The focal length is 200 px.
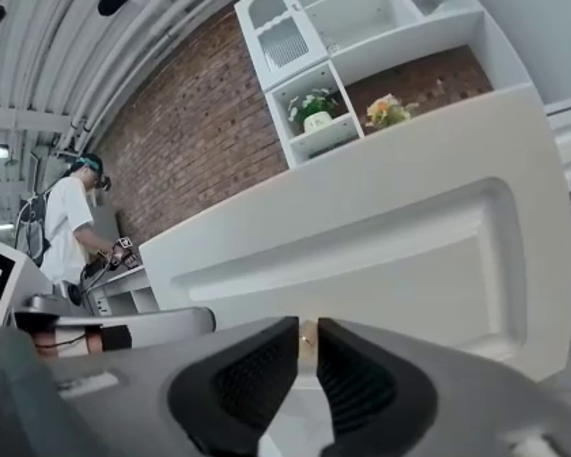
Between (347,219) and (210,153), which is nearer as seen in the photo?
(347,219)

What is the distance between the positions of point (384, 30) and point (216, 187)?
1327 mm

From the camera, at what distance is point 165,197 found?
1560 mm

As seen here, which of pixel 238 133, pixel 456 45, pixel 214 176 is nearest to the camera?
pixel 456 45

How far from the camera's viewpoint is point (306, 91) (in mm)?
777

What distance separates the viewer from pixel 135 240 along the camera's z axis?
1.862 metres

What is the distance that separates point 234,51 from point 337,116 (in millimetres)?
970

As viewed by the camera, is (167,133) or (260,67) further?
(167,133)

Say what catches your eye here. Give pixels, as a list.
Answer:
- knob (303, 340)
- person (75, 225)

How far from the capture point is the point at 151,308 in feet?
3.031

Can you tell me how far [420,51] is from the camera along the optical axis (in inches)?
23.99

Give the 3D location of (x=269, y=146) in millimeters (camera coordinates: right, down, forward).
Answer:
(-96, -469, 1122)

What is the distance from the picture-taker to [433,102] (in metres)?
0.730

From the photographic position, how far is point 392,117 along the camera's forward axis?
60.6cm

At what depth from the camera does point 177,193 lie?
4.887 feet

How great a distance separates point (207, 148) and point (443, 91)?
4.727ft

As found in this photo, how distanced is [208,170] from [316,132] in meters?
0.892

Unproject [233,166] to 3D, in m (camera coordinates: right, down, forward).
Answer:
(-0.333, -0.383, 1.244)
